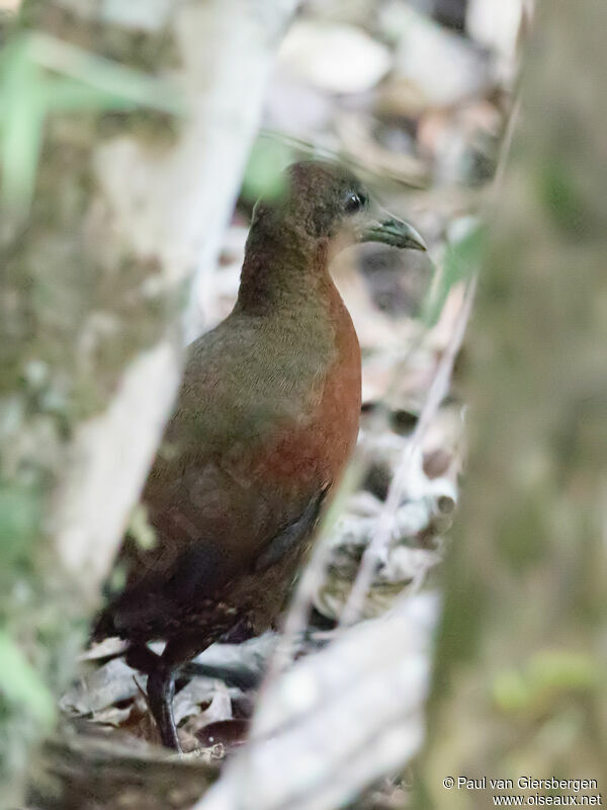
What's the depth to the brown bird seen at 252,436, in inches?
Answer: 25.2 inches
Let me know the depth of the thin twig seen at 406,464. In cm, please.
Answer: 54.8 centimeters
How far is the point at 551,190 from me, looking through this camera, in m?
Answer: 0.366 meters
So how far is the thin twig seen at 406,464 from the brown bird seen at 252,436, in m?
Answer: 0.107 meters
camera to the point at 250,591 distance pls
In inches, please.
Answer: 26.3 inches
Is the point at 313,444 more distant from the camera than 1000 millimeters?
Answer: No
